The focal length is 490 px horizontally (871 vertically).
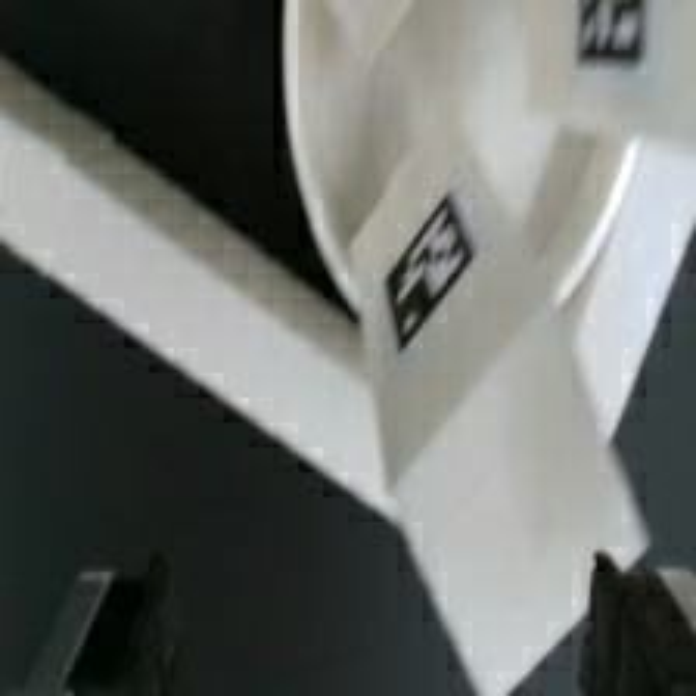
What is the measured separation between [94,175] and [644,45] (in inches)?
5.59

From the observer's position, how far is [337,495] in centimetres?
19.1

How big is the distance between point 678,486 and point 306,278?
0.147 metres

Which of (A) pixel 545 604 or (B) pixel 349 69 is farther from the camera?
(B) pixel 349 69

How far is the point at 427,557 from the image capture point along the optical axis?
0.092m

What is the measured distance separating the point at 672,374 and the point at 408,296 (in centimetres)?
12.3

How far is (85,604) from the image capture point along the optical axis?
7.3cm

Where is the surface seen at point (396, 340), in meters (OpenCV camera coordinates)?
(0.010, 0.000, 0.109)

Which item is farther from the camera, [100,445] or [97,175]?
[100,445]

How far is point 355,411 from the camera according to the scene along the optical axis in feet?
0.500

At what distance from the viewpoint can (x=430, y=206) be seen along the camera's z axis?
0.402ft

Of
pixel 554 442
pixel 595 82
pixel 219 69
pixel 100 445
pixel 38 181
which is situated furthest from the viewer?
pixel 100 445

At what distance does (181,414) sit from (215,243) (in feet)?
0.158

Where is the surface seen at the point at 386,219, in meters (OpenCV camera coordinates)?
(0.009, -0.019, 0.135)

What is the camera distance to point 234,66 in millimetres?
164

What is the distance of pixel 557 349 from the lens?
0.278 feet

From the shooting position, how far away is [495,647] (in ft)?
0.314

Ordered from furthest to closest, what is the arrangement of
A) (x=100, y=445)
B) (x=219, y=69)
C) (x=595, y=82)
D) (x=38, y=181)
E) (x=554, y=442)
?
1. (x=100, y=445)
2. (x=219, y=69)
3. (x=38, y=181)
4. (x=595, y=82)
5. (x=554, y=442)

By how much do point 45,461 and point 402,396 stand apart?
161mm

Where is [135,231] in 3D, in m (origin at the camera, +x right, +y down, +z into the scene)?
(-0.063, -0.018, 0.144)

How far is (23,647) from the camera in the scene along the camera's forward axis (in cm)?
20.7

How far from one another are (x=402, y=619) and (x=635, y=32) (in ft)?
0.478

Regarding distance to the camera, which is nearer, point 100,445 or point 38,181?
point 38,181
